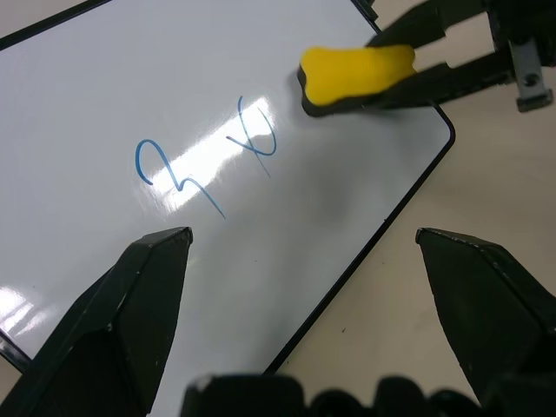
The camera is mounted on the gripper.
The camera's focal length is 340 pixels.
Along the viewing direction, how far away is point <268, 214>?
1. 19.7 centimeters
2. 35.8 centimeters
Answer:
1. 19.7 centimeters
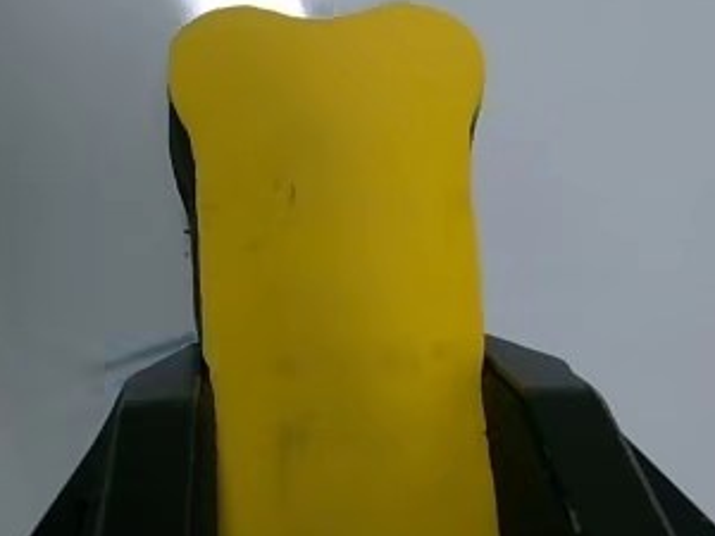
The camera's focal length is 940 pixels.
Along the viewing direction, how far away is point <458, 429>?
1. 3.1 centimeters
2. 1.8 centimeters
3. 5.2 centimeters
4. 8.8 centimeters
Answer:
4. 8.8 centimeters
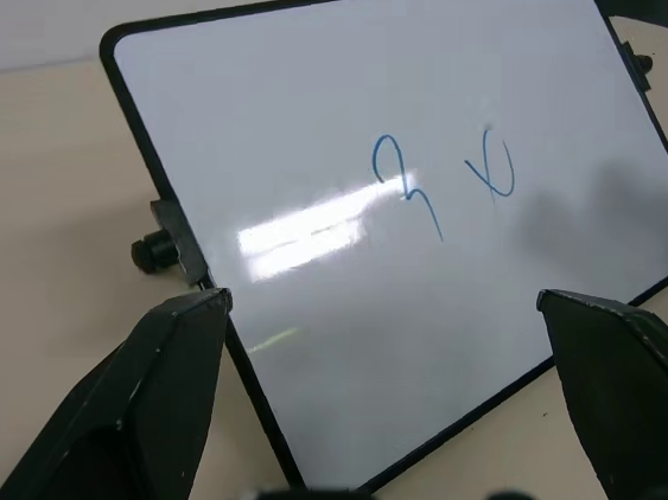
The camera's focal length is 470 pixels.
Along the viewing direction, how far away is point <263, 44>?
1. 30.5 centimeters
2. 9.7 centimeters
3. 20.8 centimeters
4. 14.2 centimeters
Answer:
3. 20.8 centimeters
